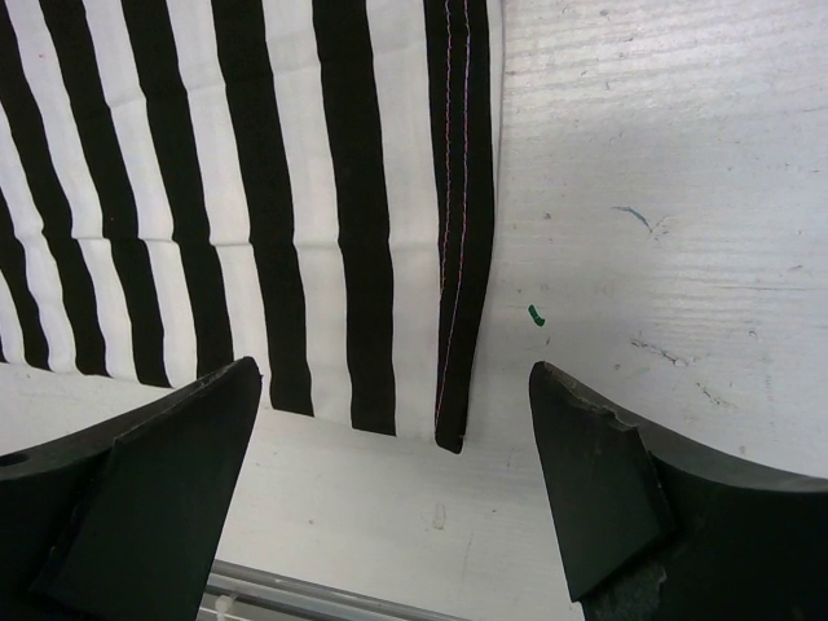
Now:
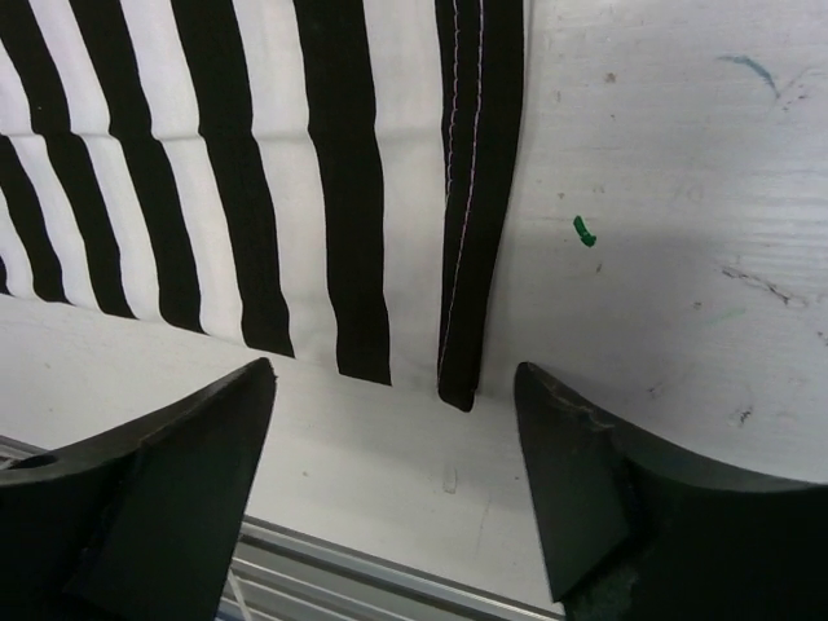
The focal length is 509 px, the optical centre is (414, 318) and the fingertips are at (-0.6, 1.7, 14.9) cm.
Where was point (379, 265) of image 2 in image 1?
[389, 340]
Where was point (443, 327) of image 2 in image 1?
[439, 385]
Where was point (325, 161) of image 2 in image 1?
[349, 263]
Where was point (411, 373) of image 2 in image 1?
[412, 424]
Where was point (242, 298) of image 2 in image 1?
[271, 367]
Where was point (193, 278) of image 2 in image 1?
[229, 352]
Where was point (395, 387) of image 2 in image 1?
[398, 437]
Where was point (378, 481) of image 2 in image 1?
[377, 524]
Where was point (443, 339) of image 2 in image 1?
[439, 393]
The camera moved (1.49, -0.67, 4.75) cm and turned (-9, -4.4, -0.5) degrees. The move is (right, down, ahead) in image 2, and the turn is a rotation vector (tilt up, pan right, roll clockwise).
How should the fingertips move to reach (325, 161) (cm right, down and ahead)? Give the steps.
Same point in image 1: (349, 263)
Lens distortion: small
With the camera's turn undone = (349, 263) rotated by (9, 4.4, 0.5) degrees = (388, 180)
Shift in x = 388 − 325 = 63 px
Pixels from centre = 388 − 414 = -26 px
Depth = (focal length × move right − pixels from centre × move ahead) ÷ shift = (509 × 1.49 − (-26) × 4.75) ÷ 63 = (758.41 − (-123.5)) ÷ 63 = 881.91 ÷ 63 = 14.0 cm
Right of the camera = (x − centre x) × depth ÷ focal length = (325 − 414) × 14.0 ÷ 509 = -2.4 cm
Down from the camera = (y − centre y) × depth ÷ focal length = (161 − 318) × 14.0 ÷ 509 = -4.3 cm
From the fingertips = (right, down, depth) − fingertips = (-2.4, -4.3, 14.0) − (-0.6, 1.7, 14.9) = (-1.8, -6.0, -0.9) cm
Between the fingers? no
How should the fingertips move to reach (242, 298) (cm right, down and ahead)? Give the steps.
Same point in image 1: (271, 367)
Lens distortion: small
With the camera's turn undone = (271, 367) rotated by (9, 4.4, 0.5) degrees = (313, 286)
Shift in x = 313 − 242 = 71 px
Pixels from centre = 313 − 414 = -101 px
Depth = (focal length × move right − pixels from centre × move ahead) ÷ shift = (509 × 1.49 − (-101) × 4.75) ÷ 71 = (758.41 − (-479.75)) ÷ 71 = 1238.16 ÷ 71 = 17.4 cm
Right of the camera = (x − centre x) × depth ÷ focal length = (242 − 414) × 17.4 ÷ 509 = -5.9 cm
Down from the camera = (y − centre y) × depth ÷ focal length = (298 − 318) × 17.4 ÷ 509 = -0.7 cm
From the fingertips = (right, down, depth) − fingertips = (-5.9, -0.7, 17.4) − (-0.6, 1.7, 14.9) = (-5.3, -2.4, 2.5) cm
Between the fingers? no
